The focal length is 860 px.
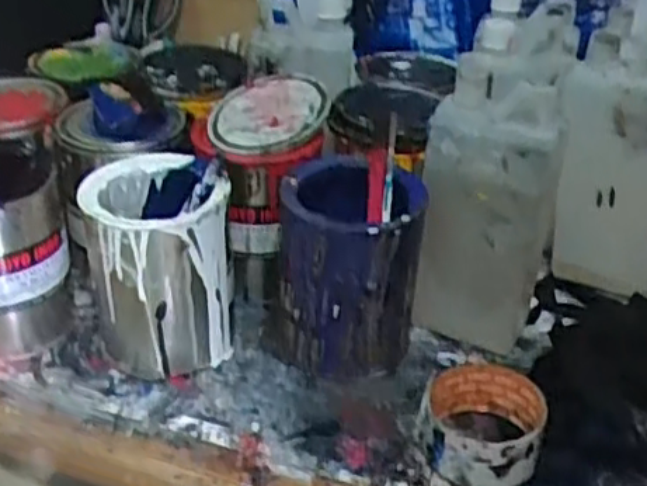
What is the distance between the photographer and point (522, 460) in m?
0.565

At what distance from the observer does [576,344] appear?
706 millimetres

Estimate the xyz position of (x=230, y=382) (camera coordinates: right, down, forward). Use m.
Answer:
(-0.071, 0.107, 0.657)

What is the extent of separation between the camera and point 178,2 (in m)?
0.837

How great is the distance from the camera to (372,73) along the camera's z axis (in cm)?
76.8

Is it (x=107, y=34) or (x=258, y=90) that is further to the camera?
(x=107, y=34)

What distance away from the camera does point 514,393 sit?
61.2 centimetres

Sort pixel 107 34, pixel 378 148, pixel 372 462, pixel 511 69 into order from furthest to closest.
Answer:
pixel 107 34, pixel 511 69, pixel 378 148, pixel 372 462

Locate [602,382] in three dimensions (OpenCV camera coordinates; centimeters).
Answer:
(22.4, 11.2, 69.7)

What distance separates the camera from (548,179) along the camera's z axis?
62.7 cm

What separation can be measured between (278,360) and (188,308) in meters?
0.089

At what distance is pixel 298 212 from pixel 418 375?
169mm

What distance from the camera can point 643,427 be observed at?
64.0 cm

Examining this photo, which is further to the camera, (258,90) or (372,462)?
(258,90)

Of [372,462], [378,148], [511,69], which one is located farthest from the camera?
[511,69]

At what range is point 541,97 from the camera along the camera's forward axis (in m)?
0.595

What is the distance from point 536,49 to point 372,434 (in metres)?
0.365

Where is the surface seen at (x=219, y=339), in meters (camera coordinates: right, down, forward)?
(-0.079, 0.073, 0.654)

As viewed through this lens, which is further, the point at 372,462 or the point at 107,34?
the point at 107,34

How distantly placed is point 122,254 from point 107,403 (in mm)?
120

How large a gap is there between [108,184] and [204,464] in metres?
0.215

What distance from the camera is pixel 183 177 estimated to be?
2.110ft

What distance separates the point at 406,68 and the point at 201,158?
9.45 inches
